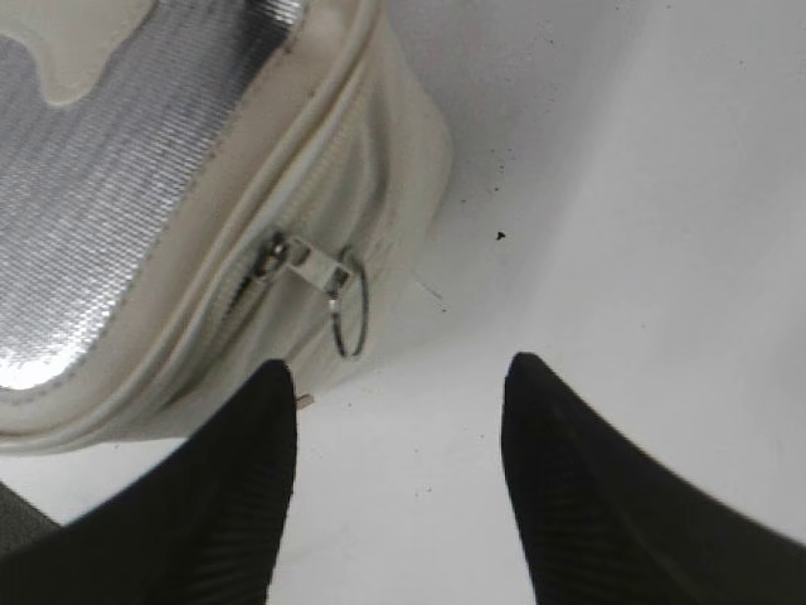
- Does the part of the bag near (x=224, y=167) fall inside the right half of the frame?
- no
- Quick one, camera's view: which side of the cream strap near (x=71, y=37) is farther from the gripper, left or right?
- left
